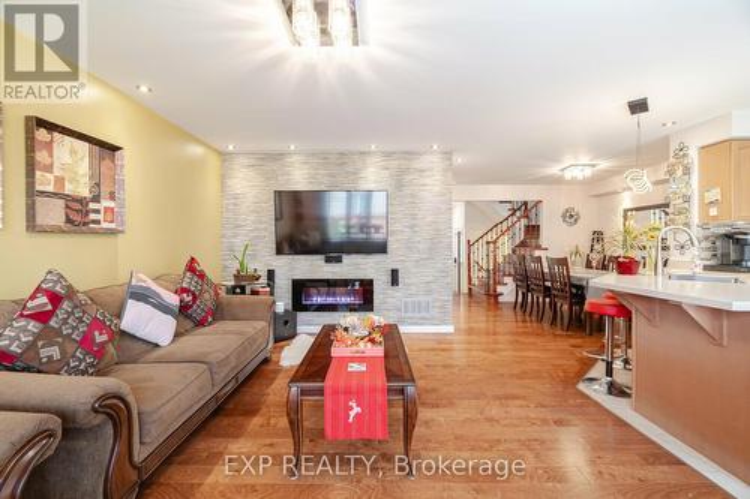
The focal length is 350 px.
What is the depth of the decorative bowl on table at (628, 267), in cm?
297.5
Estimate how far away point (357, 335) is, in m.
2.450
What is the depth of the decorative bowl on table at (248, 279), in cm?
436.7
